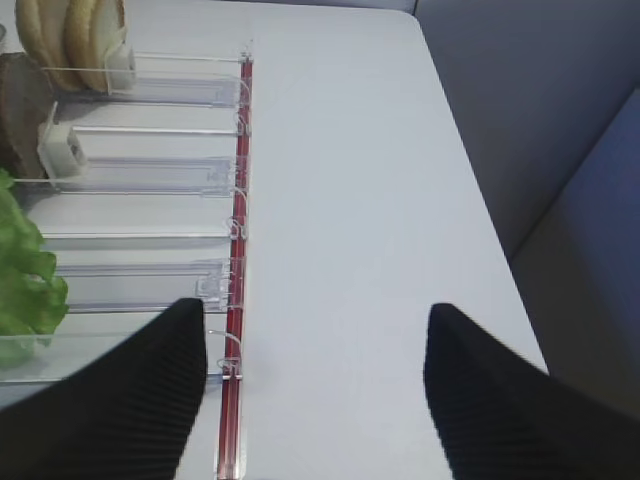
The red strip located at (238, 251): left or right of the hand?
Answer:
Left.
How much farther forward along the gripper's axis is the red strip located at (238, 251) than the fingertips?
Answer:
Approx. 21.5 cm.
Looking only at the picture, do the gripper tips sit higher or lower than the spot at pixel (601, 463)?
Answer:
Higher.
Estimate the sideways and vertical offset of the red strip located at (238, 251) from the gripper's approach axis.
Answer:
5.9 cm to the left and 7.9 cm down.
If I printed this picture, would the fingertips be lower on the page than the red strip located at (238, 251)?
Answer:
Yes.
